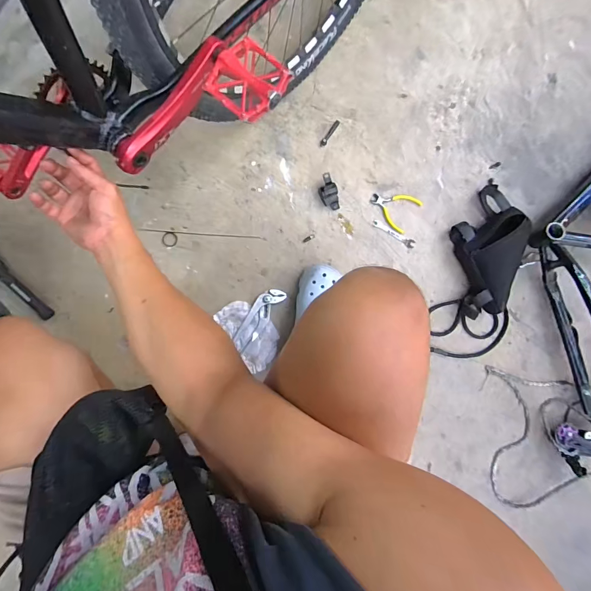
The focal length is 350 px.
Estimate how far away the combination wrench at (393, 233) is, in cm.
83.3
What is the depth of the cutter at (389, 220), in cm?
83.3
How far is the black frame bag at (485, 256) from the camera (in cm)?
81.8
